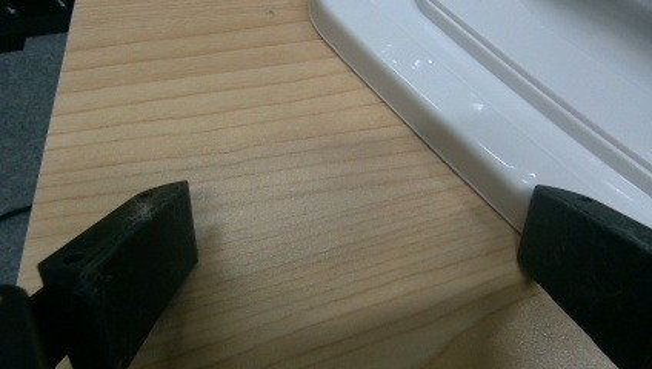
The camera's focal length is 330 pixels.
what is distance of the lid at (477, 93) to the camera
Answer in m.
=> Somewhere near 0.113 m.
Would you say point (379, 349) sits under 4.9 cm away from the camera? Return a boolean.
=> false
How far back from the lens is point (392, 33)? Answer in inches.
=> Close to 4.9 in.
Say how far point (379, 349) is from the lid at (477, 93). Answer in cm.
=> roughly 8.7 cm
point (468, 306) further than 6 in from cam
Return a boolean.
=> false
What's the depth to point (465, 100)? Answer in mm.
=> Roughly 111 mm.
